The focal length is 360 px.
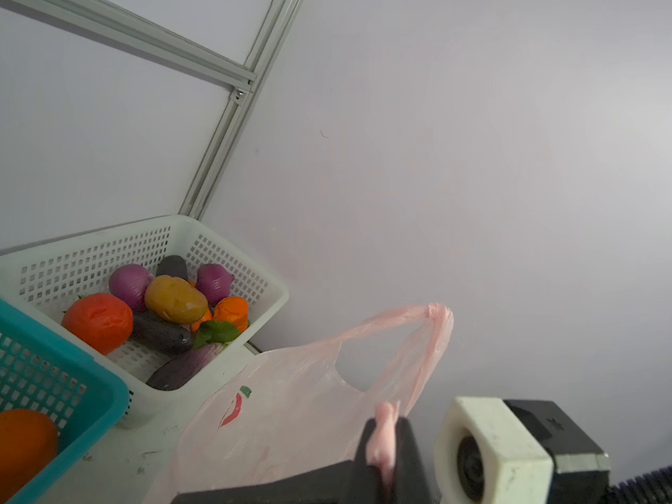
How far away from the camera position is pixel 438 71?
0.55m

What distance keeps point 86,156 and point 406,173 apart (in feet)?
1.51

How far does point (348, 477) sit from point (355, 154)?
0.60m

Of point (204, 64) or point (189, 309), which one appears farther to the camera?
point (189, 309)

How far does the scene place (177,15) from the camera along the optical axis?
19.64 inches

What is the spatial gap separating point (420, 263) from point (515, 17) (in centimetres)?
39.5

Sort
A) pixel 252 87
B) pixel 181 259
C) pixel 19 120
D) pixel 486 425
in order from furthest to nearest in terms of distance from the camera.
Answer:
pixel 181 259, pixel 252 87, pixel 19 120, pixel 486 425

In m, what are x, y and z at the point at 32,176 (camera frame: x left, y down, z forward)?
(0.363, -0.088, 0.495)

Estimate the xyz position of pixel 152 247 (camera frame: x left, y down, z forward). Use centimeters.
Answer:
(32.1, -1.0, 69.9)

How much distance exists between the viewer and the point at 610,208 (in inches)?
19.33

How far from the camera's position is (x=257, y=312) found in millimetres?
724

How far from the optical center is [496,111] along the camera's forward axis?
20.81 inches

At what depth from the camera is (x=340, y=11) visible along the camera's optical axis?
594 mm

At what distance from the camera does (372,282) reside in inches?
26.29

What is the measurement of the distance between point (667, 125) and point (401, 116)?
1.305ft

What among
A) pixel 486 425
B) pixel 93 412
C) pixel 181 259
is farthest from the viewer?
pixel 181 259

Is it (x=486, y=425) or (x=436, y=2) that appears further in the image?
(x=436, y=2)

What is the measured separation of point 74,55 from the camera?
443mm

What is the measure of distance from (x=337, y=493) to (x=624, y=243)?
575 mm

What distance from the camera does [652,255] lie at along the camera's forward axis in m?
0.48

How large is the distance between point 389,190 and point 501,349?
0.33m

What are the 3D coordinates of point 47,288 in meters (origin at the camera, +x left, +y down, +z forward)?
(0.373, 0.043, 0.538)

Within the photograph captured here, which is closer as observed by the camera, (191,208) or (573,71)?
(573,71)
